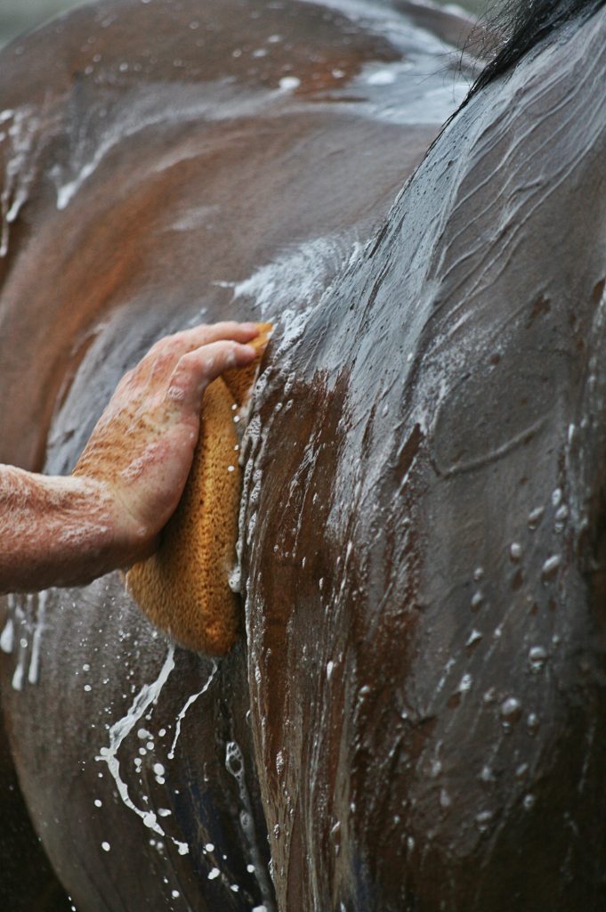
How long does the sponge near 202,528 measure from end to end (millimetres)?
190 millimetres
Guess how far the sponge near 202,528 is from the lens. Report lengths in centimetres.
109.8 centimetres
